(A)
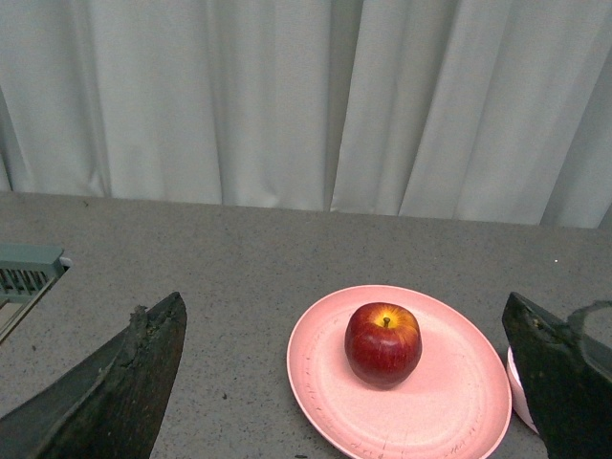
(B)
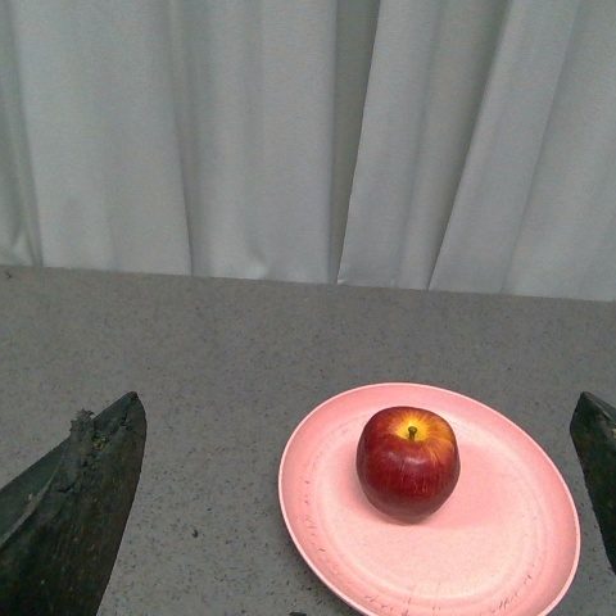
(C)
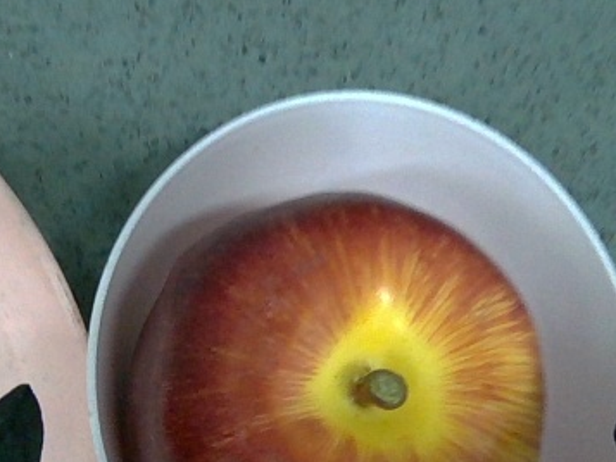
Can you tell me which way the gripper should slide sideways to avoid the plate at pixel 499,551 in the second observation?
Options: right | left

left

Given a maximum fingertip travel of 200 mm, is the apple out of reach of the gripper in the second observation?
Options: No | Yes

Yes

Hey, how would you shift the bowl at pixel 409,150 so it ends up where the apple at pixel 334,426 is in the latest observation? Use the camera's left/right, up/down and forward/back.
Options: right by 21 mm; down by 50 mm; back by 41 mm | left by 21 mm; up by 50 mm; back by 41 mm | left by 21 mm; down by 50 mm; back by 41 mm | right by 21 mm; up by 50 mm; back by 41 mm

left by 21 mm; down by 50 mm; back by 41 mm

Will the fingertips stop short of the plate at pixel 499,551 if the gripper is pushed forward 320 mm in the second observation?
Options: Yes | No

No

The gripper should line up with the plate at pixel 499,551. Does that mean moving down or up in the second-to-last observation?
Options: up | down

down

